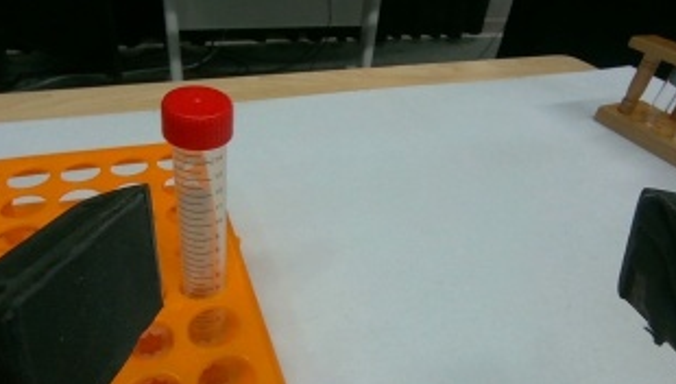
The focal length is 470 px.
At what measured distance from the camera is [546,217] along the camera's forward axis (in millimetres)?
329

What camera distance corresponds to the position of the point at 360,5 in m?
1.823

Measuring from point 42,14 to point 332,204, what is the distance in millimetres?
1694

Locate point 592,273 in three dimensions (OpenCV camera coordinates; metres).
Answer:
(0.155, 0.050, 0.285)

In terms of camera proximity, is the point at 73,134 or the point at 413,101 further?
the point at 413,101

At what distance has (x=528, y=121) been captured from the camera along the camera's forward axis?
452mm

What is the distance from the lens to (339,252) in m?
0.277

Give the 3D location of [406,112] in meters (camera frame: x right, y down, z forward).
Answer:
(0.064, -0.074, 0.436)

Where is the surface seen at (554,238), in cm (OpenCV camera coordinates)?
(14.3, 3.1, 30.9)

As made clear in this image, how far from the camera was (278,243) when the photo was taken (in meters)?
0.277

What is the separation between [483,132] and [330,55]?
1.855 m

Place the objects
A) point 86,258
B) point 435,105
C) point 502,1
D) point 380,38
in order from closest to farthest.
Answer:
point 86,258
point 435,105
point 380,38
point 502,1

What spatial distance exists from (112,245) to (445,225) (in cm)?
25.6

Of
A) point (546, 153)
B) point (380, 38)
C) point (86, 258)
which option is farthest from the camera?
point (380, 38)

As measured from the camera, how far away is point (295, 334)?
0.745 ft

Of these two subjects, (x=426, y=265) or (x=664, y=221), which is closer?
(x=664, y=221)

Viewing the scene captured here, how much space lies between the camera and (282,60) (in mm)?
2082

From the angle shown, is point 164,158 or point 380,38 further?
point 380,38

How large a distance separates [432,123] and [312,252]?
20.5cm

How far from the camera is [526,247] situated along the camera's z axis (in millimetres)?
299

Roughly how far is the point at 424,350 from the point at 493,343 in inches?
1.45

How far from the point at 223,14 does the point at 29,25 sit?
0.660 meters

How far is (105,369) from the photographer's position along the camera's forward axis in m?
0.072
